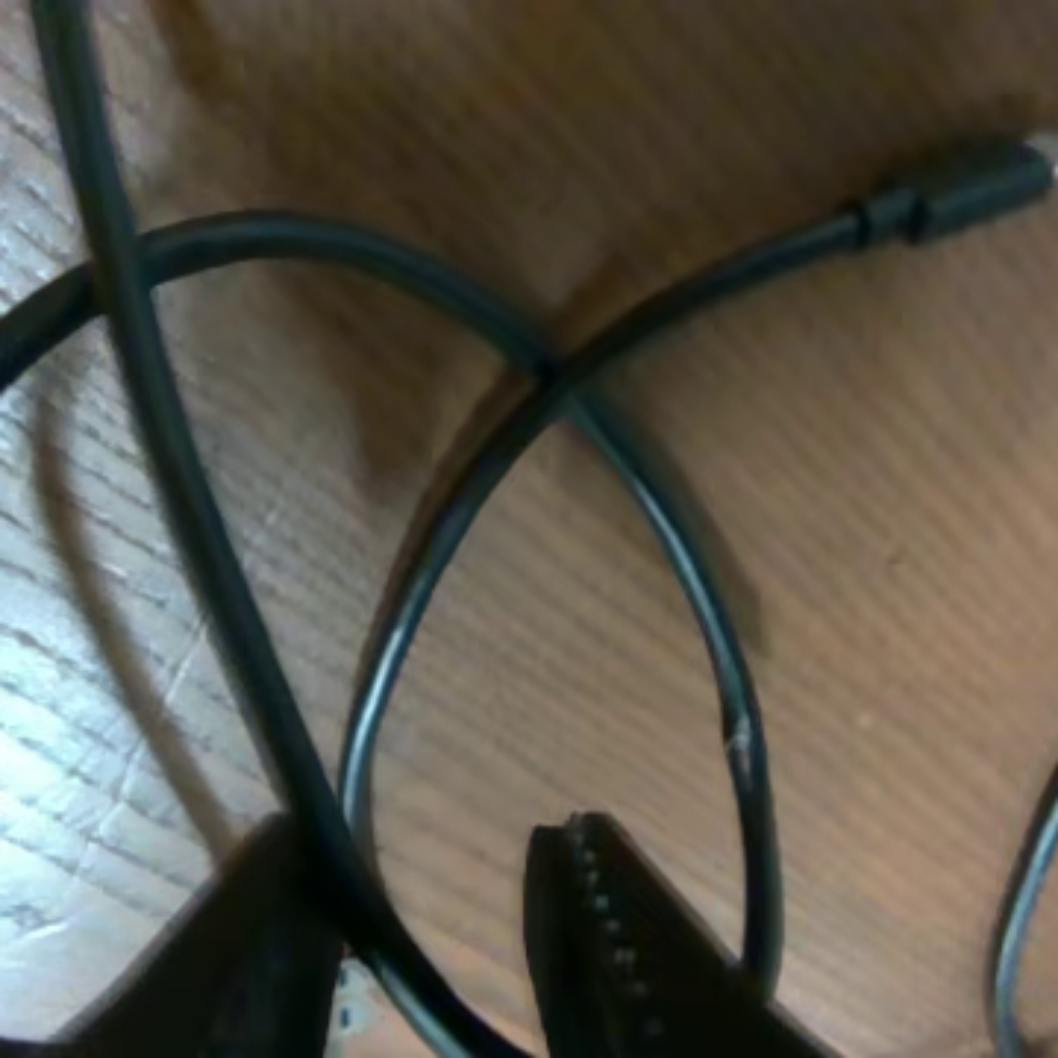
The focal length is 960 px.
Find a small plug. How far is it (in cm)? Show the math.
Location: (977, 180)
Opposite edges: (957, 145), (984, 222)
Size in pixels = √((984 - 957)² + (222 - 145)²) = 82 px
True size ≈ 1.0 cm
Depth = focal length · true size / size in pixels = 960 · 1.0 / 82 = 11.7 cm
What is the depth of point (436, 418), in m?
0.120
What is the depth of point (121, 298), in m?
0.100
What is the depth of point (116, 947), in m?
0.148
